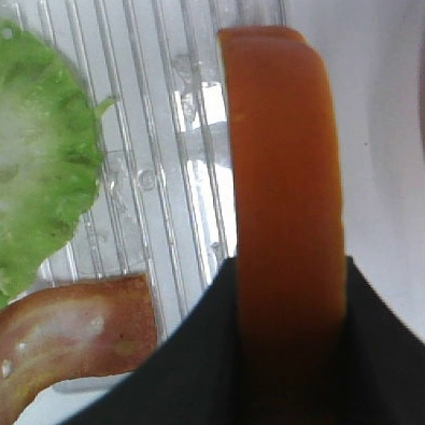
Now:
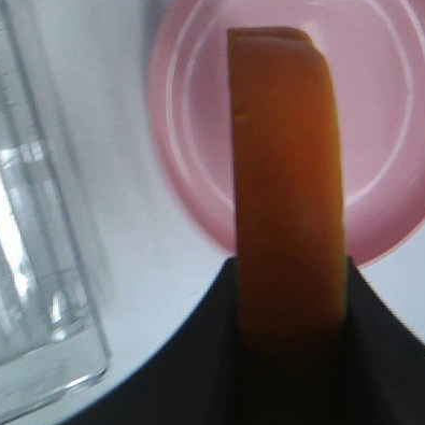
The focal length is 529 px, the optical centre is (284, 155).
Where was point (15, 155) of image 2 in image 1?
hidden
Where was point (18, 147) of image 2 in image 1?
hidden
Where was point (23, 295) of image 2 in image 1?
hidden
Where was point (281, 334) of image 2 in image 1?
moved
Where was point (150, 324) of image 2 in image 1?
hidden
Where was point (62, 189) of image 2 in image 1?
hidden
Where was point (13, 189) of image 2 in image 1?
hidden
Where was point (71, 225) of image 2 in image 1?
hidden
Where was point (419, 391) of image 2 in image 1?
on the gripper
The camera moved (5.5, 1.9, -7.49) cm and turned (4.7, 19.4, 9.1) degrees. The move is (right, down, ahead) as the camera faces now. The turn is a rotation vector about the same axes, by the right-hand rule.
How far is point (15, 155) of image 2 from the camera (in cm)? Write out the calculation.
Match in image 1: hidden, so can't triangulate
Estimated depth ≈ 28.1 cm
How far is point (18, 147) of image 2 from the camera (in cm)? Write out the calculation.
Match in image 1: hidden, so can't triangulate
Estimated depth ≈ 28.1 cm
